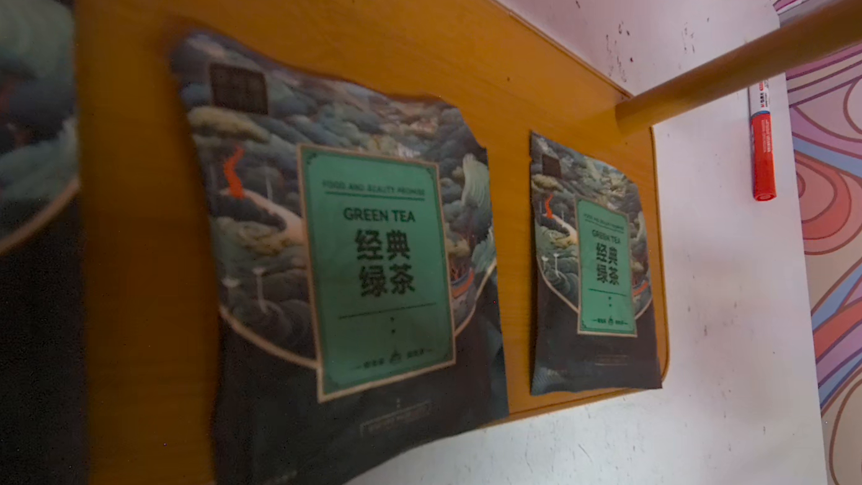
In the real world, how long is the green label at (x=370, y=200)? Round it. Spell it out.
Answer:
Five centimetres.
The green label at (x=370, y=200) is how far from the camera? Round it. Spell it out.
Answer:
Ten centimetres.
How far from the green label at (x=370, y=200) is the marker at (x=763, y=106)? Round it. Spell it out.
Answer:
Forty-two centimetres.
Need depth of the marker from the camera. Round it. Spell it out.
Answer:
Thirty-eight centimetres.
